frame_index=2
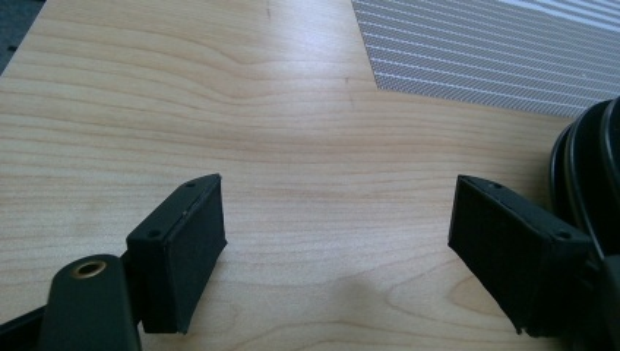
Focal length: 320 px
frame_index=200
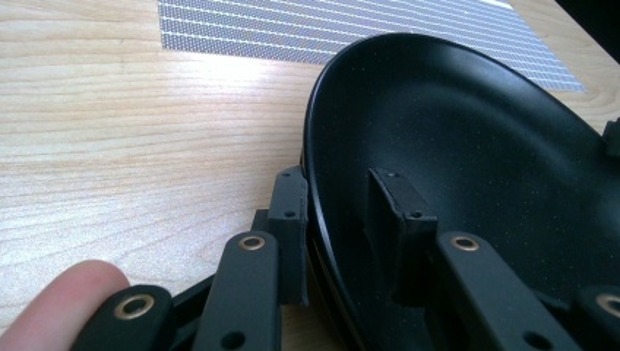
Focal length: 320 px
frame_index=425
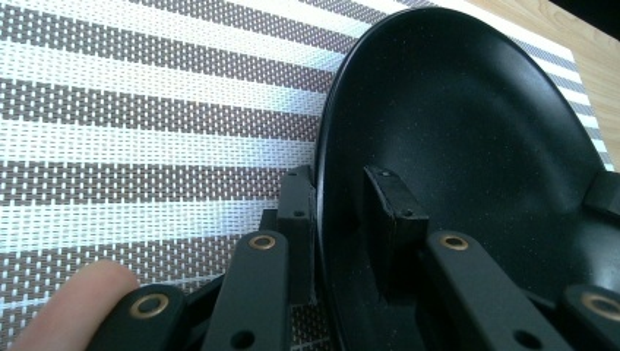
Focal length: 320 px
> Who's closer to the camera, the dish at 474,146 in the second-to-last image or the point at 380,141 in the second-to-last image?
point at 380,141 in the second-to-last image
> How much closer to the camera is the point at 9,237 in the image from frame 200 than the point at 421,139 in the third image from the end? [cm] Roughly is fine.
7
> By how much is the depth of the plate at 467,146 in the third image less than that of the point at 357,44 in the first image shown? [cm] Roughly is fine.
3
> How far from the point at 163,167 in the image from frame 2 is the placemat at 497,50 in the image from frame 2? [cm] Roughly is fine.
26
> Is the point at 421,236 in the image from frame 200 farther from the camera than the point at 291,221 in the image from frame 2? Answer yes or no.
No.
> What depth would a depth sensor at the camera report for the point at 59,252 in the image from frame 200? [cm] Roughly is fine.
11
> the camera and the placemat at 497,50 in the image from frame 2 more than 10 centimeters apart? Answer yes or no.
Yes.
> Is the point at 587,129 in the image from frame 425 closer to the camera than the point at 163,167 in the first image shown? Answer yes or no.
No.
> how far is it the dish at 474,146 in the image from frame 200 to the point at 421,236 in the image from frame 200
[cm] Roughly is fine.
15
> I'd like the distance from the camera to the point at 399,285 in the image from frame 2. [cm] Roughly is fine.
12
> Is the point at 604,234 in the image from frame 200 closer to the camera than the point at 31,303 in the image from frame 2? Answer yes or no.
No.
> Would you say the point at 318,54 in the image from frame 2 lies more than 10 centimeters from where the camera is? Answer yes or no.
Yes.
